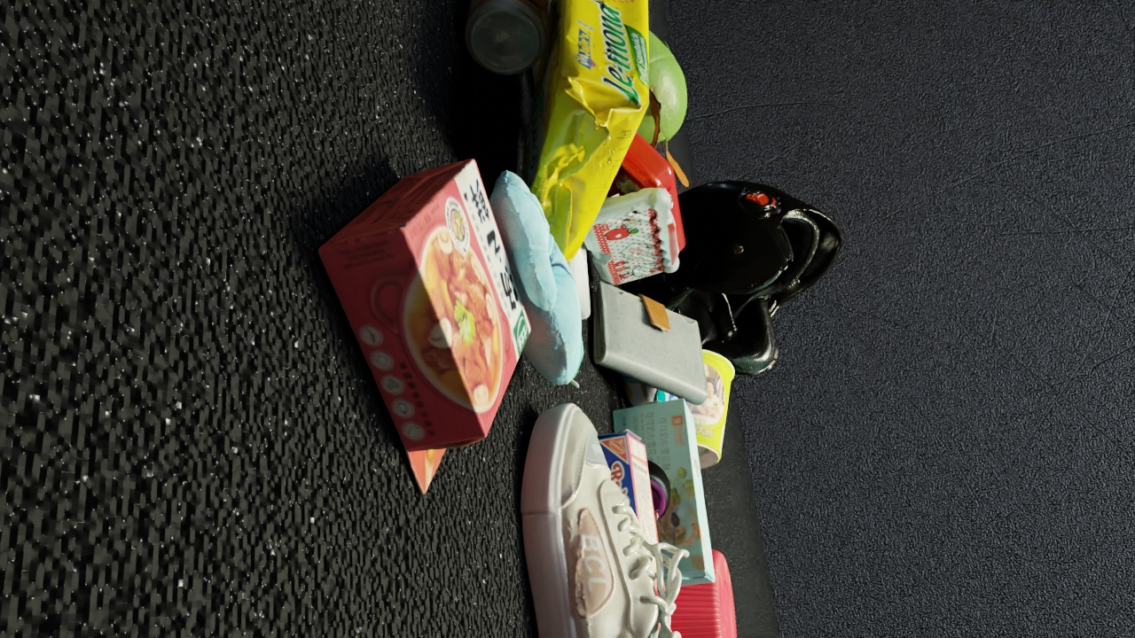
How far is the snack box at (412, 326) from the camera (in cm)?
39.6
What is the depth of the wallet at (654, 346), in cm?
82.2
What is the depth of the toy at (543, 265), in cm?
51.2
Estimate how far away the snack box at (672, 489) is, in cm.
77.6
